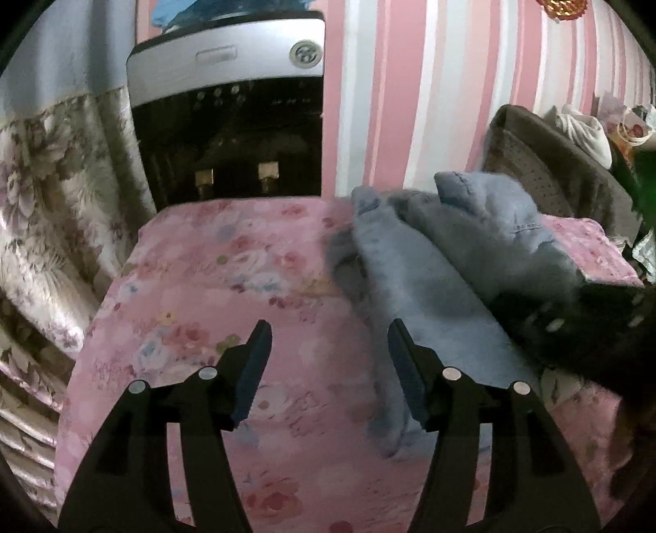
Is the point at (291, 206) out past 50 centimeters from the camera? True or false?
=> false
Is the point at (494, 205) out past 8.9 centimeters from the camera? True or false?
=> true
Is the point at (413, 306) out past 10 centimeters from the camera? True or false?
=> true
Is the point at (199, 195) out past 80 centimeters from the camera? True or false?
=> false
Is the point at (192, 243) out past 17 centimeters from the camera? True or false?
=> true
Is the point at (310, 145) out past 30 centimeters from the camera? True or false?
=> true
